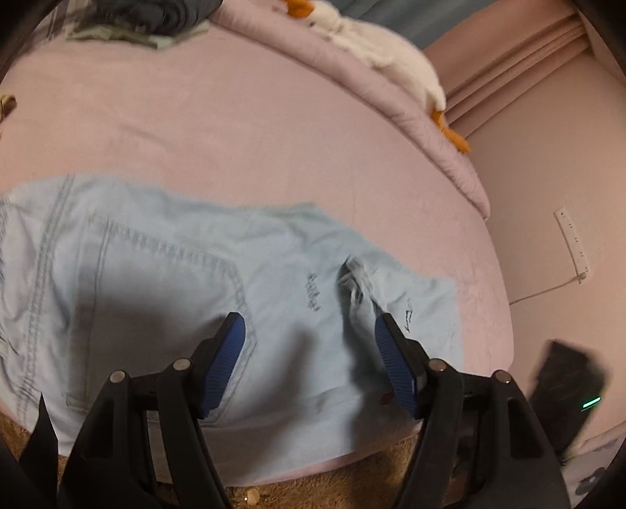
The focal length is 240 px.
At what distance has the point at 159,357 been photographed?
10.4 cm

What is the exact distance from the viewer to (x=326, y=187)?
268 millimetres

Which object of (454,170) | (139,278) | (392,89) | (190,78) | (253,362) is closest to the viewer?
(139,278)

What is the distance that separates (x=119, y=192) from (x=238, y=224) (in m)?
0.09

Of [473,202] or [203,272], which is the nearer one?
[203,272]

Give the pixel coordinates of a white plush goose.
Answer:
(375, 42)

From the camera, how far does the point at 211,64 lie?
24.7 cm

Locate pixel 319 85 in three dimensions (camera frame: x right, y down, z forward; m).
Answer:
(0.012, -0.358, 0.415)

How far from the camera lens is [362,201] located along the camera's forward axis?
0.30 metres

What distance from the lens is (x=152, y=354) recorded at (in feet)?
0.34

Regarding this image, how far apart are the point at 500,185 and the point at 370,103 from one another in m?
1.22

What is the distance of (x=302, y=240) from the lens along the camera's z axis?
0.21m

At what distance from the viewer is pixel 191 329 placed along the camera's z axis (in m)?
0.12

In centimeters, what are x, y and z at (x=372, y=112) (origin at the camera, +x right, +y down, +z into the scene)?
(14.8, -36.4, 52.1)

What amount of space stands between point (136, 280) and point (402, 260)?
289 mm

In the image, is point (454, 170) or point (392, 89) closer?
point (392, 89)

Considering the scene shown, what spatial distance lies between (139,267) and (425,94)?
926 millimetres

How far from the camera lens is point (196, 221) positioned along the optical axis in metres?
0.15
